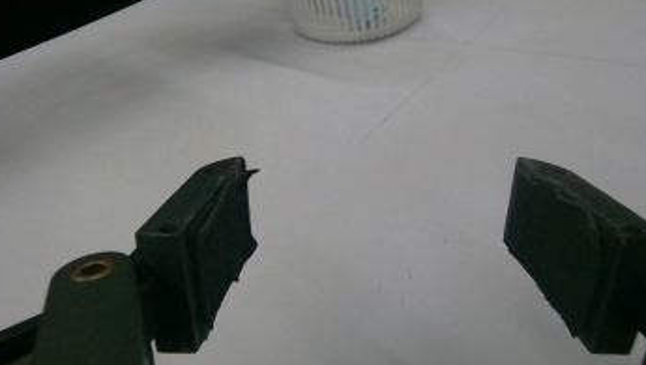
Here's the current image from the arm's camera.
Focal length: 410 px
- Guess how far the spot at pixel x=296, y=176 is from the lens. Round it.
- Roughly 0.22 metres
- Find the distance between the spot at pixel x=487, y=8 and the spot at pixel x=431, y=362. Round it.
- Roughly 0.31 metres
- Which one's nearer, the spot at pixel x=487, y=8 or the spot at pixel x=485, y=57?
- The spot at pixel x=485, y=57
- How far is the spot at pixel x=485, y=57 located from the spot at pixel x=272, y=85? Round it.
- Roughly 0.16 metres
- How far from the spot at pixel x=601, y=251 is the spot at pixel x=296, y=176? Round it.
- Roughly 0.17 metres
